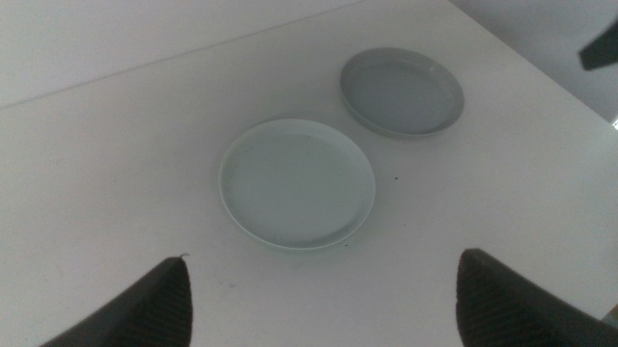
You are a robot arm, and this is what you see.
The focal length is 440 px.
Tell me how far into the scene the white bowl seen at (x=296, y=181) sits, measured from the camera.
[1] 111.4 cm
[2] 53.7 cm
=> 2
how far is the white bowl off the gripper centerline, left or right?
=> 1.8 cm to the left
